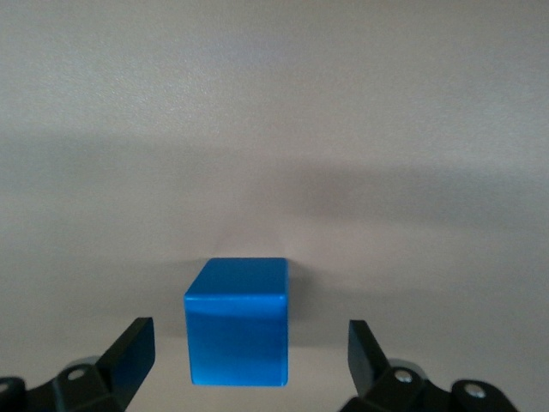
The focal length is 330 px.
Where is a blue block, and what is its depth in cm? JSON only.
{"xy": [237, 298], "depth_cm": 15.5}
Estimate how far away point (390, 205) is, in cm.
19.0
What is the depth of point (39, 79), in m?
0.183
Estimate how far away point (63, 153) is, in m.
0.190
